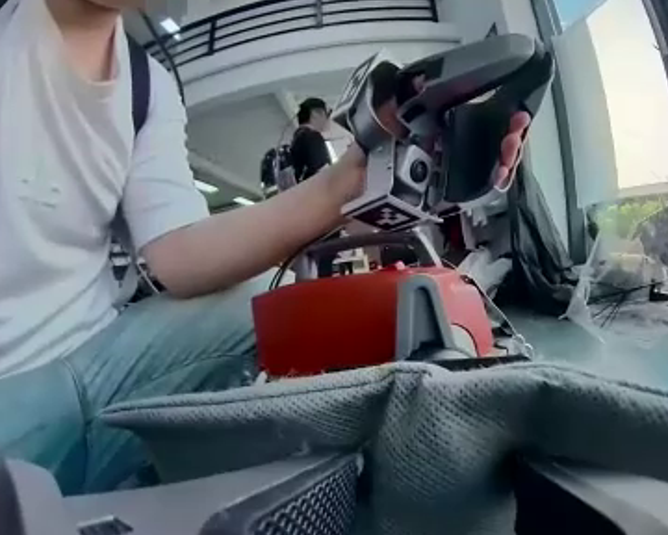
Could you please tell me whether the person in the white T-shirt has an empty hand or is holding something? Holding something.
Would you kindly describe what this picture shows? Someone in jeans holds up a handheld device beside a red and grey object in an indoor space with a railing above, while someone in dark clothing stands in the background.
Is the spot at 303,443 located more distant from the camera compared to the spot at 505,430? Yep.
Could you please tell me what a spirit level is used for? A spirit level is used to check whether a surface is perfectly horizontal or vertical.
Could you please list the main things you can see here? I can see a person in a white T-shirt holding a grey gripper-like device with a small camera, a red and grey object, grey fabric, and another person in the background.
